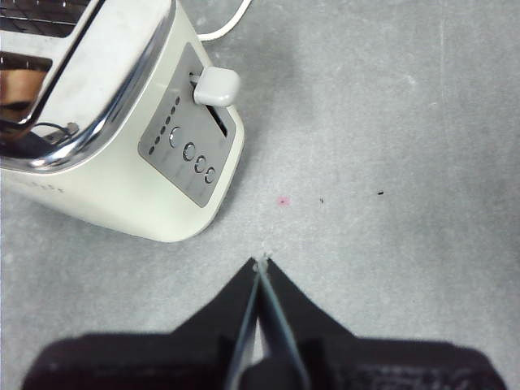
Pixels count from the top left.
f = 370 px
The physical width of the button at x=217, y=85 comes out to 3 cm.
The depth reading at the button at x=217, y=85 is 24 cm.
